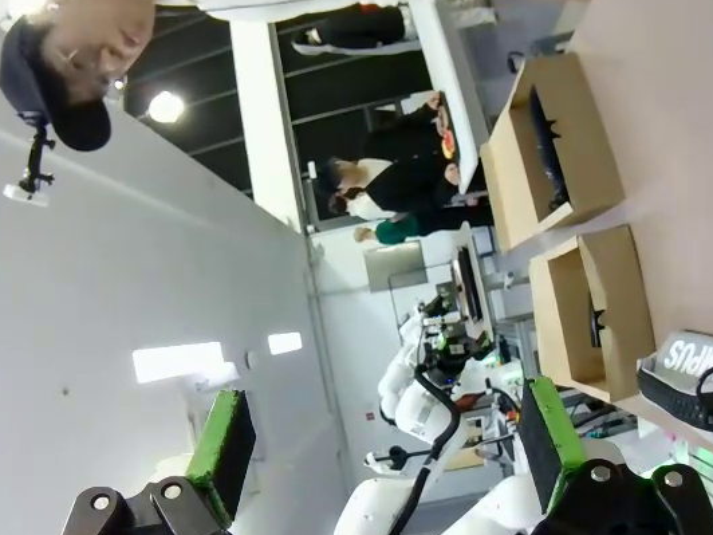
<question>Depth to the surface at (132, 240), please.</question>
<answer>I'd say 254.5 centimeters.</answer>
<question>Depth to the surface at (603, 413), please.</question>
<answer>I'd say 224.3 centimeters.</answer>
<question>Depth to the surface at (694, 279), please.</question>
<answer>I'd say 46.8 centimeters.</answer>
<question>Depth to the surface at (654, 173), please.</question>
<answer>I'd say 51.6 centimeters.</answer>
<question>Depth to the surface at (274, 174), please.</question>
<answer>I'd say 566.8 centimeters.</answer>
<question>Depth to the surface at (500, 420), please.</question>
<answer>I'd say 282.3 centimeters.</answer>
